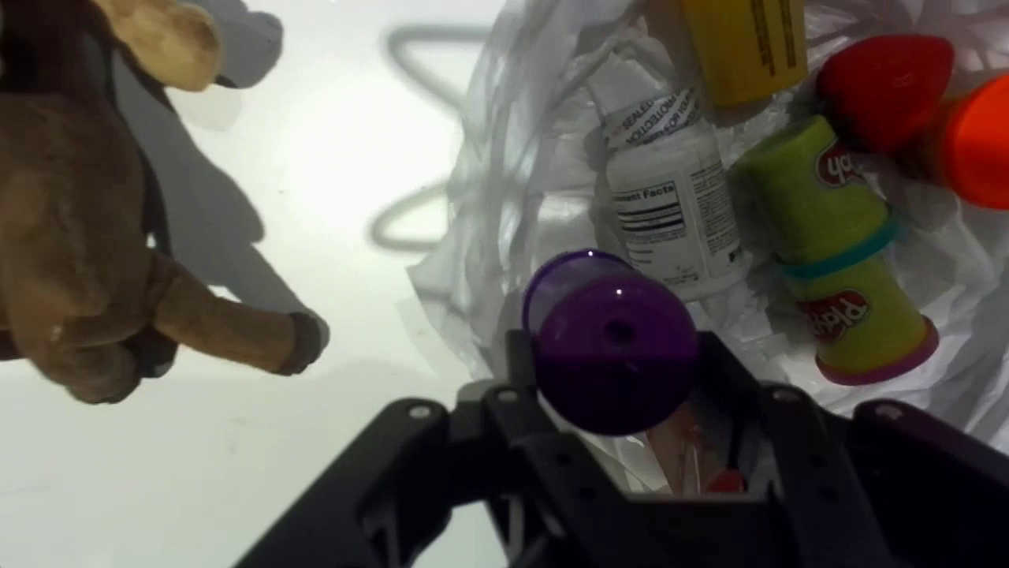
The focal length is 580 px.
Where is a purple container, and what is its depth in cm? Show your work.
Location: (608, 324)
Edges: (537, 359), (691, 320)
Size in the image = √((691 - 537)² + (359 - 320)²) = 159 px
True size ≈ 4.1 cm
Depth = focal length · true size / size in the image = 580 · 4.1 / 159 = 15.0 cm
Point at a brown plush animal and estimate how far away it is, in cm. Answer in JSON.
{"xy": [89, 286], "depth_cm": 19.1}
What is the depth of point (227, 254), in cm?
28.1
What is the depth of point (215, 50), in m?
0.213
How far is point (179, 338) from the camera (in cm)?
23.8
